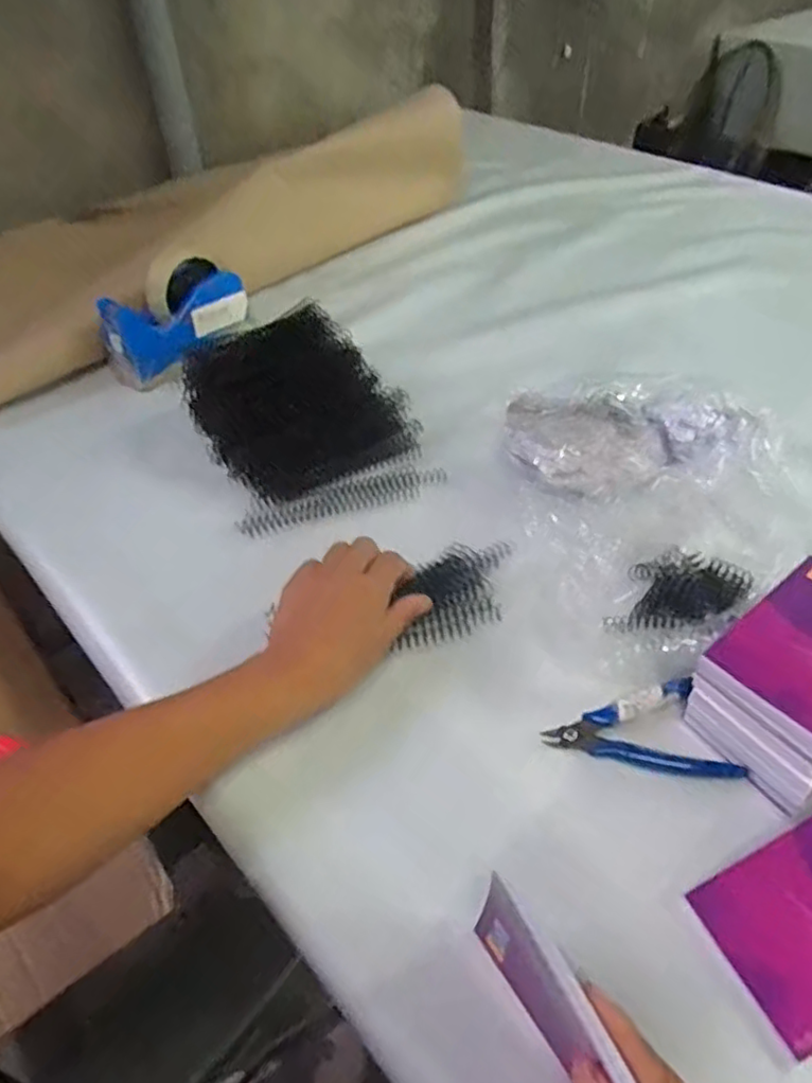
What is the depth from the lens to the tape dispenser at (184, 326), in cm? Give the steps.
Edge pixels: (106, 350), (244, 287)
Actual span parallel to the image plane ~ 16.5 cm
Span in pixels = sqrt((244 - 106)**2 + (350 - 287)**2) = 152 px
Focal length ~ 680 px
Depth = focal length * actual span / span in pixels = 680 * 16.5 / 152 = 73.8 cm
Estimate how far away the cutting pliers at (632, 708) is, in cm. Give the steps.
Edge pixels: (546, 745), (743, 767)
Actual span parallel to the image plane ~ 12.4 cm
Span in pixels = sqrt((743 - 546)**2 + (767 - 745)**2) = 198 px
Depth = focal length * actual span / span in pixels = 680 * 12.4 / 198 = 42.6 cm
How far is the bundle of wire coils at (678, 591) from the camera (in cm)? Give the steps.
Edge pixels: (606, 623), (750, 577)
Actual span parallel to the image plane ~ 11.1 cm
Span in pixels = sqrt((750 - 606)**2 + (623 - 577)**2) = 151 px
Depth = focal length * actual span / span in pixels = 680 * 11.1 / 151 = 50.0 cm
